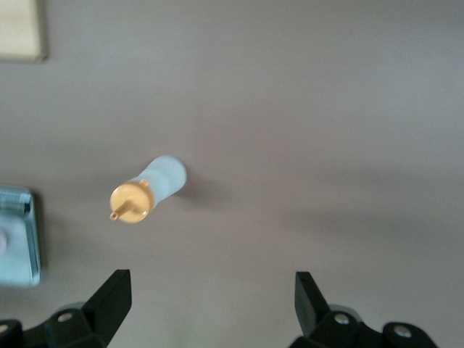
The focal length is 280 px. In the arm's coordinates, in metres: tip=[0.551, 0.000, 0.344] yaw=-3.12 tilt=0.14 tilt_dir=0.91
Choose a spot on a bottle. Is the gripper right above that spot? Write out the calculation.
Bottle: at (133, 201)
Going straight down, the gripper lands at: (243, 165)
Gap right in the image ≈ -0.133 m
Gap up in the image ≈ -0.017 m
Image right, in the arm's axes = (cos(yaw), sin(yaw)) = (cos(-3.12), sin(-3.12)) = (-1.000, -0.022)
Image up, in the arm's axes = (-sin(yaw), cos(yaw)) = (0.022, -1.000)
Move = gap right · image right + gap up · image up = -0.133 · (-1.000, -0.022) + (-0.017) · (0.022, -1.000) = (0.133, 0.020) m
New position = tip + move = (0.551, 0.000) + (0.133, 0.020) = (0.684, 0.020) m
Length of the move = √(0.133² + 0.020²) = 0.134 m
Lined up (within 0.02 m)? 0.134 ≥ 0.02, so no
